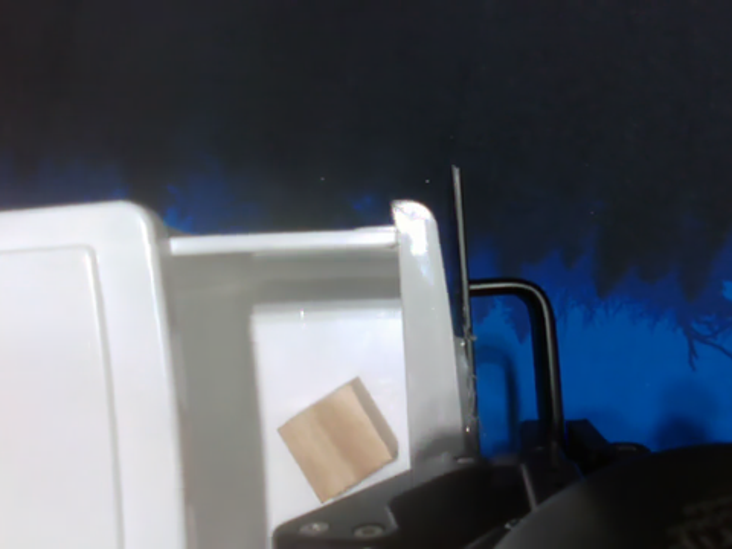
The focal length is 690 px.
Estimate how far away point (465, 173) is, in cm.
38.0
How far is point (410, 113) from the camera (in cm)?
38.2
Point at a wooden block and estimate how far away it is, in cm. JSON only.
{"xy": [337, 436], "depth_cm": 23.6}
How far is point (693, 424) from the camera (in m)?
0.372
